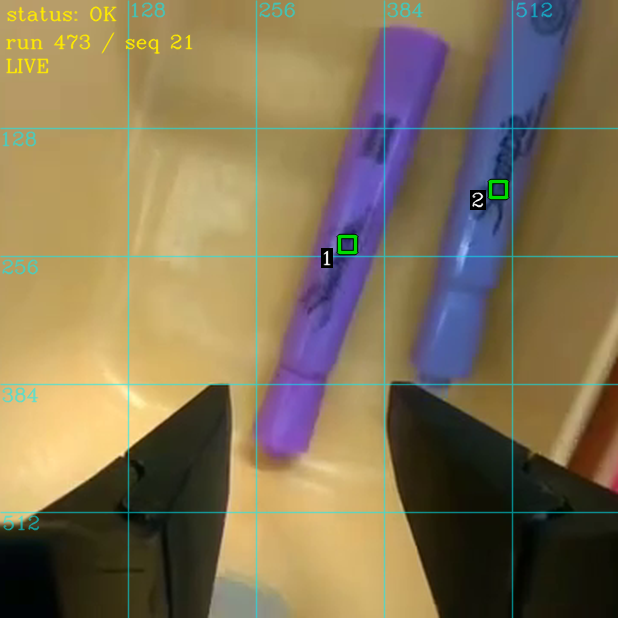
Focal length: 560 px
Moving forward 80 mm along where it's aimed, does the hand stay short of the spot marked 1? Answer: Nope.
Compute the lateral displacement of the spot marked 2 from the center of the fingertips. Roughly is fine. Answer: 50 mm to the right.
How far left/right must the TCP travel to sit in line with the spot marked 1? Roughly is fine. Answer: 14 mm to the right.
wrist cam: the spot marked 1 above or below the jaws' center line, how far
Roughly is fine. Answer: 19 mm up.
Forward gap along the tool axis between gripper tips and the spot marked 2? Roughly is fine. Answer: 46 mm.
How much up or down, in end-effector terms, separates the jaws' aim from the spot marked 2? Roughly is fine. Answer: 35 mm up.
